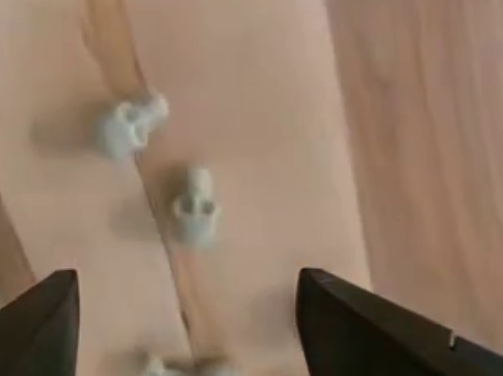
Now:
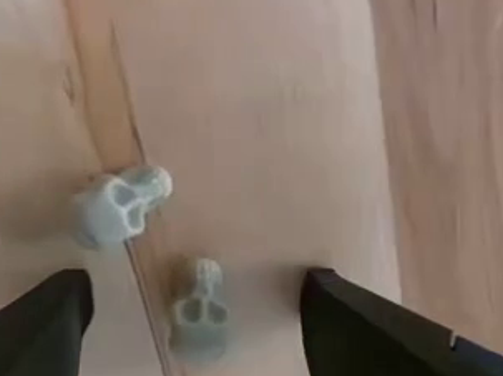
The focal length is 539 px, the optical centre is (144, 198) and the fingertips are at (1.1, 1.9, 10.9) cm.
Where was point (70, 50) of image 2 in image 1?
[83, 0]
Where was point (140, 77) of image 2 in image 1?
[141, 21]
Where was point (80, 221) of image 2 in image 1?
[98, 138]
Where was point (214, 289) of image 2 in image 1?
[205, 190]
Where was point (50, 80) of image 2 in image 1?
[70, 28]
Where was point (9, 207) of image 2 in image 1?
[42, 130]
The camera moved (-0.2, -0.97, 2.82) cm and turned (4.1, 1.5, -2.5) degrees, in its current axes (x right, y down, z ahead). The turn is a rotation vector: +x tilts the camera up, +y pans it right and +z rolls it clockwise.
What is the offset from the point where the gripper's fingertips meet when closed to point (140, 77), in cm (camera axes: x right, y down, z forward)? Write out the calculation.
Match in image 1: (141, 21)
Lens distortion: small
Without the rotation = (141, 21) rotated by (-4.1, -1.5, 2.5) degrees = (134, 62)
Disparity in y = 62 − 77 = -15 px
Pixels from centre = 62 − 198 = -136 px
Depth = (focal length × move down − pixels from centre × move ahead) / disparity = (539 × (-0.97) − (-136) × 2.82) / (-15) = (-522.83 − (-383.52)) / (-15) = -139.31 / (-15) = 9.3 cm
Right of the camera = (x − centre x) × depth / focal length = (140 − 144) × 9.3 / 539 = -0.1 cm
Down from the camera = (y − centre y) × depth / focal length = (77 − 198) × 9.3 / 539 = -2.1 cm
From the fingertips = (right, down, depth) − fingertips = (-0.1, -2.1, 9.3) − (1.1, 1.9, 10.9) = (-1.2, -4.0, -1.6) cm
Between the fingers? no
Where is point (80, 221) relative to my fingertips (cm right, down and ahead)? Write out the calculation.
Match in image 1: (98, 138)
Lens distortion: small
Without the rotation = (98, 138) rotated by (-4.1, -1.5, 2.5) degrees = (86, 174)
Disparity in y = 174 − 221 = -47 px
Pixels from centre = 174 − 198 = -24 px
Depth = (focal length × move down − pixels from centre × move ahead) / disparity = (539 × (-0.97) − (-24) × 2.82) / (-47) = (-522.83 − (-67.68)) / (-47) = -455.15 / (-47) = 9.7 cm
Right of the camera = (x − centre x) × depth / focal length = (80 − 144) × 9.7 / 539 = -1.2 cm
Down from the camera = (y − centre y) × depth / focal length = (221 − 198) × 9.7 / 539 = 0.4 cm
From the fingertips = (right, down, depth) − fingertips = (-1.2, 0.4, 9.7) − (1.1, 1.9, 10.9) = (-2.3, -1.5, -1.2) cm
Between the fingers? maybe
